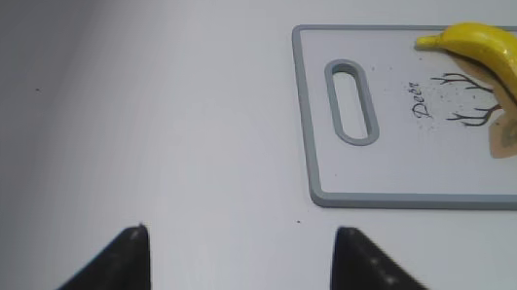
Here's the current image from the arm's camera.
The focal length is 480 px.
<question>does the tool need to go right to center on the board seen at [405, 199]</question>
<answer>Yes.</answer>
